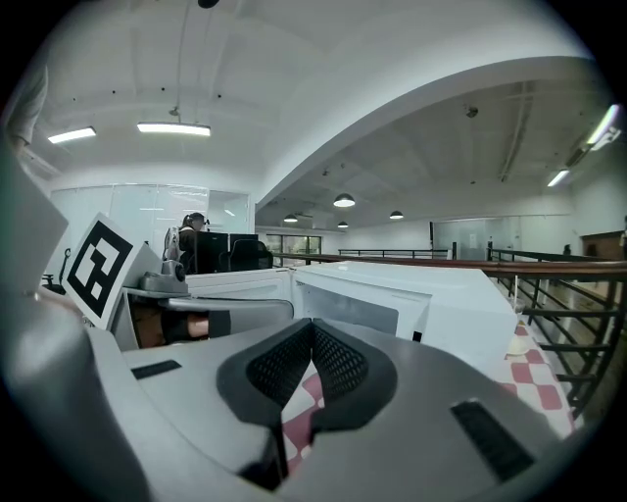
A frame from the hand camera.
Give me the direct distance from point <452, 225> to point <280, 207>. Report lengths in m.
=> 6.46 m.
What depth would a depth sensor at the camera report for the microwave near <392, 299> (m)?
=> 0.20 m.
